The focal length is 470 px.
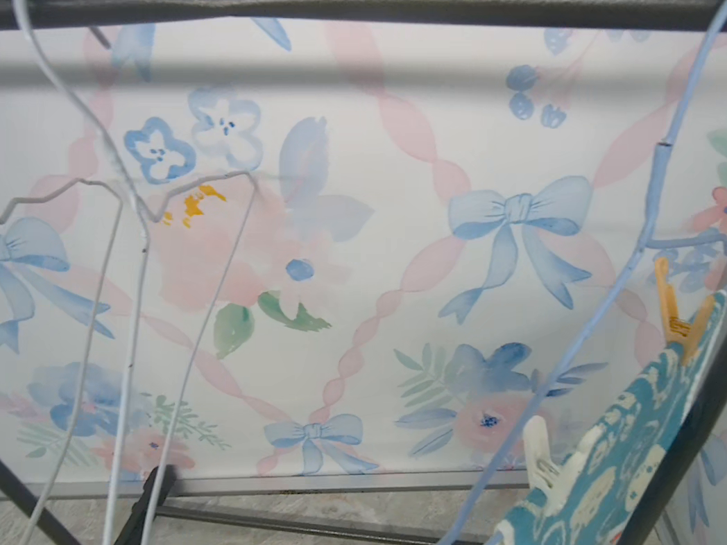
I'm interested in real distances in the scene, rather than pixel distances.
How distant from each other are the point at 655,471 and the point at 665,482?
0.010 m

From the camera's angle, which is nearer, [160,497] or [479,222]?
[479,222]

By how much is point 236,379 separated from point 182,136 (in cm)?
29.5

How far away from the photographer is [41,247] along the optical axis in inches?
22.00

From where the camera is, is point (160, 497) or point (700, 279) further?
point (160, 497)

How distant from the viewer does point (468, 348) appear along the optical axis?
573 mm

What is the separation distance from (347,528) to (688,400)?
47.8cm

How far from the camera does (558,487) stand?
0.240 metres

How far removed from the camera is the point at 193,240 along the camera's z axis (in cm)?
53.6

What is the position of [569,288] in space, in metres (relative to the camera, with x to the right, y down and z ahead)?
(0.239, 0.018, 0.516)

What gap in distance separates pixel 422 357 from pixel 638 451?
1.044 feet

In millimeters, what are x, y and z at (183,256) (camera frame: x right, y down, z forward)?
(-194, -12, 548)

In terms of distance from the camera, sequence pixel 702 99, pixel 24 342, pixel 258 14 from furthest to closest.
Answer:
pixel 24 342
pixel 702 99
pixel 258 14

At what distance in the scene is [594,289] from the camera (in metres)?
0.512

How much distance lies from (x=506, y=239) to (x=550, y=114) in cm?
12.3

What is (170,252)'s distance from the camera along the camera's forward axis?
0.547m

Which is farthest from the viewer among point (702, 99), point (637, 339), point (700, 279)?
point (637, 339)

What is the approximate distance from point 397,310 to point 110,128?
329mm

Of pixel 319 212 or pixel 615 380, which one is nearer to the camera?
pixel 319 212

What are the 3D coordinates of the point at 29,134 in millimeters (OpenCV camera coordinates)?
(-309, -117, 497)

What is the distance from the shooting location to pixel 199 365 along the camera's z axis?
62.7 cm

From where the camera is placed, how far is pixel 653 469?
0.302m

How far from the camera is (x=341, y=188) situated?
1.608ft
